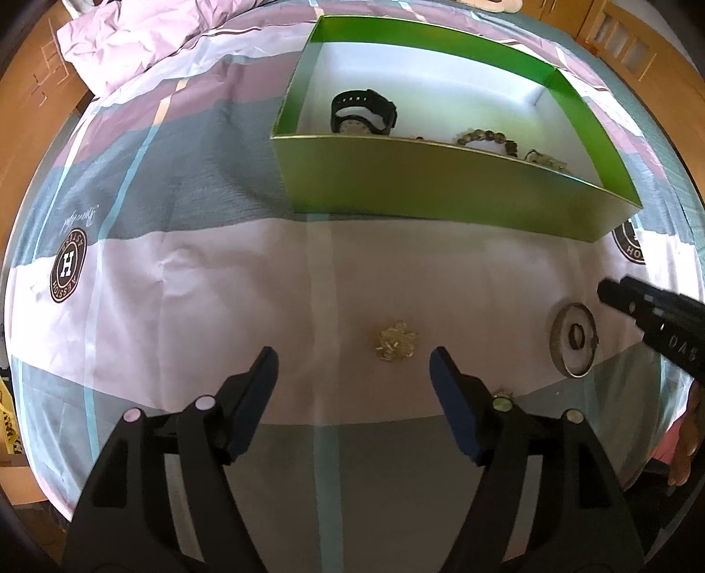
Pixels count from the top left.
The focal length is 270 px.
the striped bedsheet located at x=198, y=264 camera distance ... 16.1 centimeters
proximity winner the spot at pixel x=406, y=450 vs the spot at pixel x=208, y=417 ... The spot at pixel x=208, y=417
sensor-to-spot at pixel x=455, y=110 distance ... 21.5 centimeters
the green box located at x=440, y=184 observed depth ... 13.9 centimeters
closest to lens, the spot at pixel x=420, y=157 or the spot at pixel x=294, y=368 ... The spot at pixel x=420, y=157
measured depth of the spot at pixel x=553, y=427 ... 5.8 centimeters
